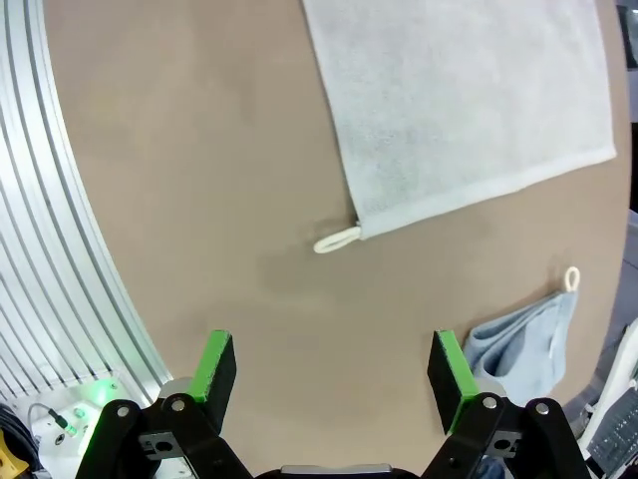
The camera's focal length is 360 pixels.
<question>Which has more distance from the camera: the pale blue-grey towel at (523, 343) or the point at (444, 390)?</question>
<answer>pale blue-grey towel at (523, 343)</answer>
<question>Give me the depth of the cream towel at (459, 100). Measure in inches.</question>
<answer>10.2</answer>
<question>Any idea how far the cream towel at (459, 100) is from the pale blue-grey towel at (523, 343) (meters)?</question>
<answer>0.257</answer>
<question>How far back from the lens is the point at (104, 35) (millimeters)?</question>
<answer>182</answer>
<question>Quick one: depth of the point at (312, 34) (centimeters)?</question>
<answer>21.8</answer>
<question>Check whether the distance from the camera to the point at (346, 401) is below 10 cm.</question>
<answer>no</answer>
